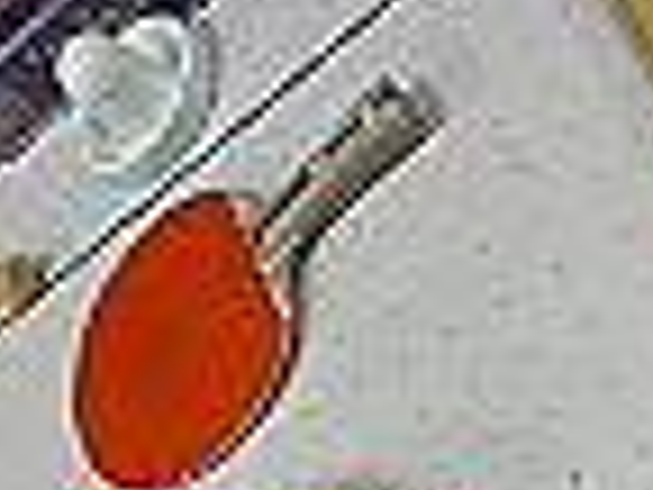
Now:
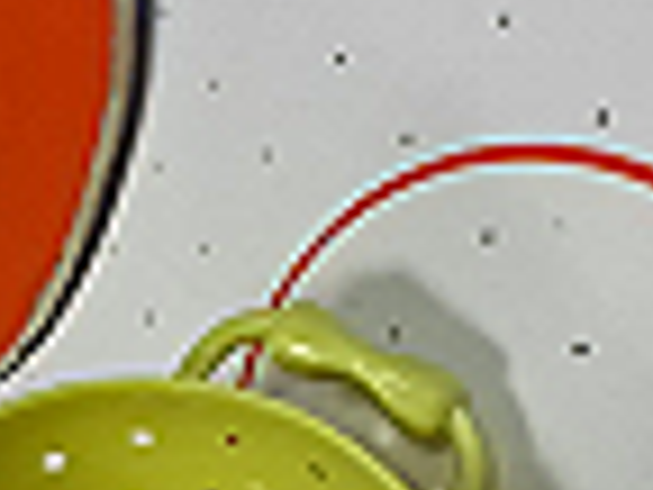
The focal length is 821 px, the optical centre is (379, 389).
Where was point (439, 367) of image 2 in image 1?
out of view
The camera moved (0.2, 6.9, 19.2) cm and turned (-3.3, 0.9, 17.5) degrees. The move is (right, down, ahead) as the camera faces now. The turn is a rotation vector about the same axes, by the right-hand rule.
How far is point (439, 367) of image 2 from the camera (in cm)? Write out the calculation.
Match in image 1: out of view, so can't triangulate
Depth: about 14.7 cm
